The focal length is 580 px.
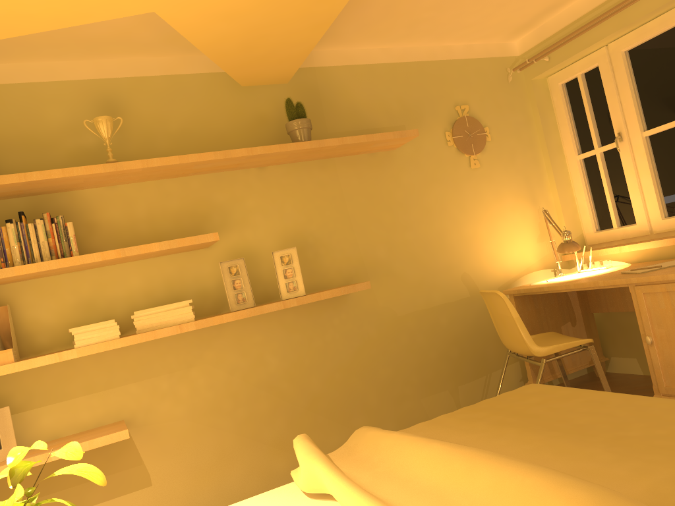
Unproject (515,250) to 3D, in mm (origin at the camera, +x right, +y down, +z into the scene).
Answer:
(1208, -20, 3961)

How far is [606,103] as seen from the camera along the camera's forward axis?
3.80 metres

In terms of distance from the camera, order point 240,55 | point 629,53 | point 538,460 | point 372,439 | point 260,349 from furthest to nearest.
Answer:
point 629,53, point 260,349, point 240,55, point 372,439, point 538,460

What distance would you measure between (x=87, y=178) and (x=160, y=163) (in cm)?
34

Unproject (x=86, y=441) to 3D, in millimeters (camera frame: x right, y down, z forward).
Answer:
(-1085, 814, 2528)

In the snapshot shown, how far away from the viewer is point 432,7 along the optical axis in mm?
3291

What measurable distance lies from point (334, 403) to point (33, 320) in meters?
1.61

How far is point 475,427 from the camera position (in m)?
2.02

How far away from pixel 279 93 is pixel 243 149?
62 centimetres

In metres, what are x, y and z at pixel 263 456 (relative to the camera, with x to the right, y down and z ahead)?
(-0.40, 1.09, 3.12)

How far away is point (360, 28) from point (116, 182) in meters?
1.61

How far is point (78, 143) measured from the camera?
2943 millimetres

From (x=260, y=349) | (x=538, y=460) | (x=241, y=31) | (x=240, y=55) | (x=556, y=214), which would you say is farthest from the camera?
(x=556, y=214)

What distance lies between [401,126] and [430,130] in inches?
8.3

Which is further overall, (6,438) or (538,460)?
(6,438)

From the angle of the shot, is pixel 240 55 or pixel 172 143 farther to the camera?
pixel 172 143

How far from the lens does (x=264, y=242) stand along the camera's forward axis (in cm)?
326

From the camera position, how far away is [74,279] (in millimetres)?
2860

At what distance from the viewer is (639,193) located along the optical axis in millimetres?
3671

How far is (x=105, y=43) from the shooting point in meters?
2.87

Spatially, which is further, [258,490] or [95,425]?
[258,490]

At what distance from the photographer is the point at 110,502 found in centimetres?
280

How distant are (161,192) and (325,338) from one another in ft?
3.95
